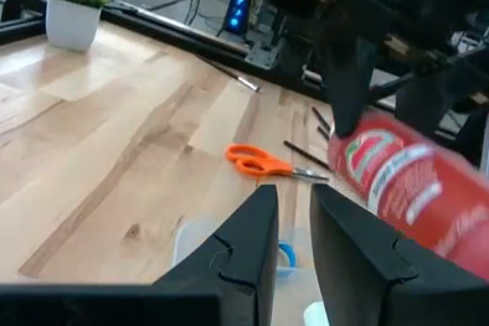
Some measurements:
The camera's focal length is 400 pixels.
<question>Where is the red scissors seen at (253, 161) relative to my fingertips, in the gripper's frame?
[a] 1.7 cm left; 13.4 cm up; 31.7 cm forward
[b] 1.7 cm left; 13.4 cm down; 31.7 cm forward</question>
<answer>b</answer>
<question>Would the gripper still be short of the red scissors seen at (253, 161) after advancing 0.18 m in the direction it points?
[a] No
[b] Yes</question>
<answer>b</answer>
